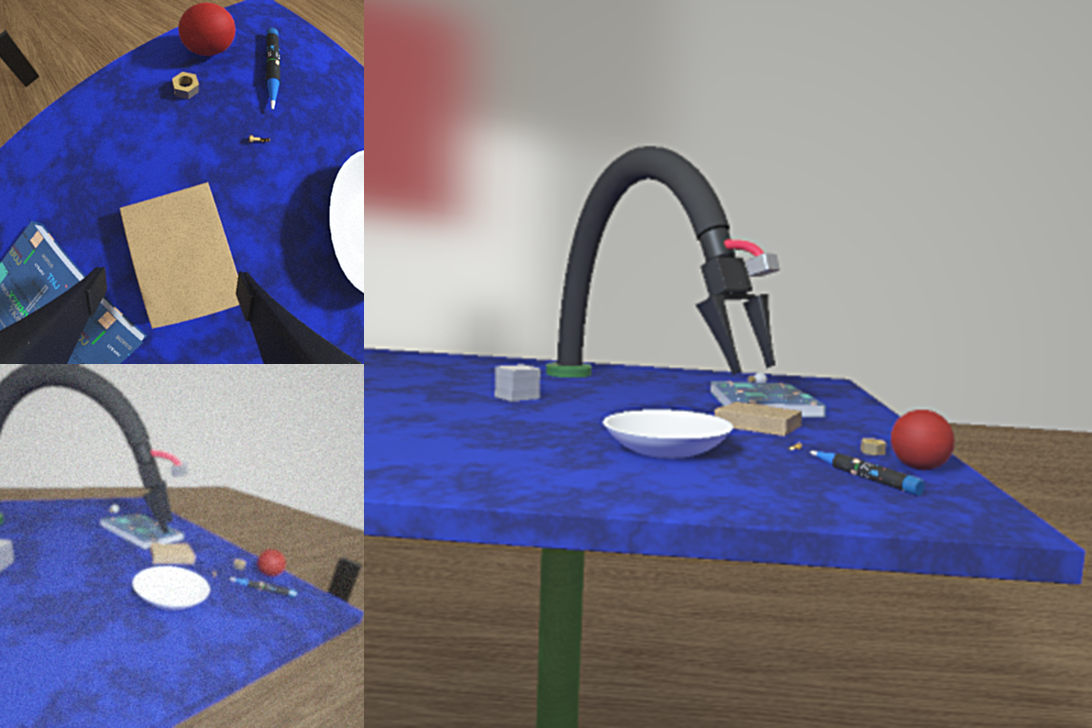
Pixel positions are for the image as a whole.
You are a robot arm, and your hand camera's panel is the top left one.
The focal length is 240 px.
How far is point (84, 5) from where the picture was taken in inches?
63.80

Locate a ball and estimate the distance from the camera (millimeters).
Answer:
[206,29], 210 millimeters

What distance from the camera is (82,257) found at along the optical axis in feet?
0.656

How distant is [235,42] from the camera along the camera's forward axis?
0.272 m

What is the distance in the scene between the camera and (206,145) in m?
0.227

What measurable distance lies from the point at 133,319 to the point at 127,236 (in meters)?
0.078

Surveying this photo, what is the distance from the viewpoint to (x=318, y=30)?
0.281 m

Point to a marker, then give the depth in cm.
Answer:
(272, 63), 23.7 cm

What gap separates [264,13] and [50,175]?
0.380m

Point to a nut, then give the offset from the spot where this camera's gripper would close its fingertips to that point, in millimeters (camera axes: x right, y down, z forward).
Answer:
(184, 81), offset (9, -166, 127)

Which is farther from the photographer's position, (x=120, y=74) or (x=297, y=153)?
(x=120, y=74)

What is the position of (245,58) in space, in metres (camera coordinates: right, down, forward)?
(0.080, -0.154, 0.261)

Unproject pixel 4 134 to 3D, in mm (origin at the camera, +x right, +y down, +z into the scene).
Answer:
(-1160, -313, 1225)

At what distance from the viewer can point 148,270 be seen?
173 millimetres

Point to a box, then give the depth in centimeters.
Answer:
(180, 256), 17.6 centimeters

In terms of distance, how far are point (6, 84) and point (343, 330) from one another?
84.24 inches

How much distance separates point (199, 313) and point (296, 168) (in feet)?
0.525

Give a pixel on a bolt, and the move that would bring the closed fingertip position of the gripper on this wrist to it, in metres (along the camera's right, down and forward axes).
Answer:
(257,139), offset (0.079, -0.095, 0.101)

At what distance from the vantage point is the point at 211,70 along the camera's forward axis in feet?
0.841

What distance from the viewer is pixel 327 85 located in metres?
0.246

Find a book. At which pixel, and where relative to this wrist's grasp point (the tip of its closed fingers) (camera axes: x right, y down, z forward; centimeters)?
[36,286], offset (-12.7, 4.2, 5.4)
